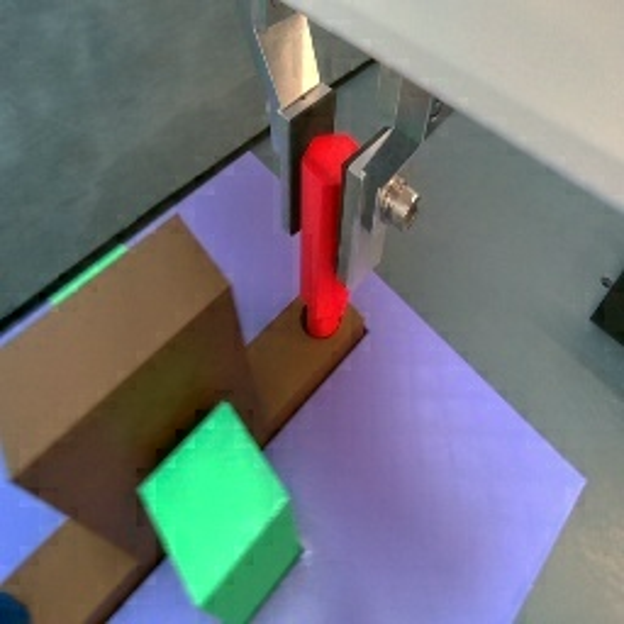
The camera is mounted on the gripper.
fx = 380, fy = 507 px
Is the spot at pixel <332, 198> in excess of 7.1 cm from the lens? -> Yep
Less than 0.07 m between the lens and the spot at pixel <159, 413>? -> Nope
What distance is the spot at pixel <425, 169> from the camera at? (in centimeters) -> 33 cm
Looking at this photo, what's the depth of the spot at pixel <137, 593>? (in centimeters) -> 14 cm
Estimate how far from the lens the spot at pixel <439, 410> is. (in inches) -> 7 in
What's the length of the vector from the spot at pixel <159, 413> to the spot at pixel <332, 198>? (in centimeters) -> 7 cm
